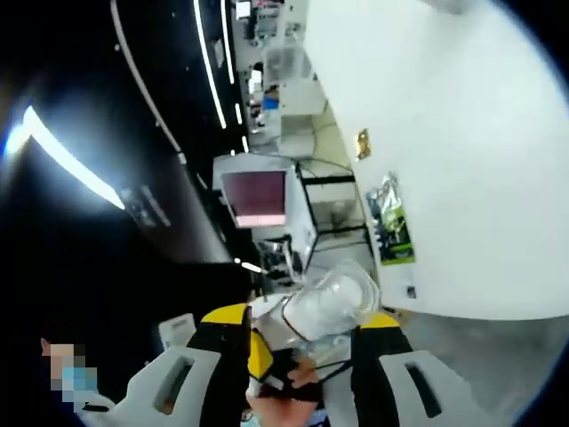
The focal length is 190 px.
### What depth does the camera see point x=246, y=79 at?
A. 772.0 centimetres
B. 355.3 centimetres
B

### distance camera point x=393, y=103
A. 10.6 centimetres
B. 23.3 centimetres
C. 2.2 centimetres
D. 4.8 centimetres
B

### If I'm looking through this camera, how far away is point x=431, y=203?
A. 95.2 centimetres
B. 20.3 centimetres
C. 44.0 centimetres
B

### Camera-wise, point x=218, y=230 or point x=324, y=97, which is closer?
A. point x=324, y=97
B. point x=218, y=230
B

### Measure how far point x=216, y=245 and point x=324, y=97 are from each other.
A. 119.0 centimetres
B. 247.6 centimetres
B

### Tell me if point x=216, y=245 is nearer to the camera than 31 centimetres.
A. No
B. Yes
A

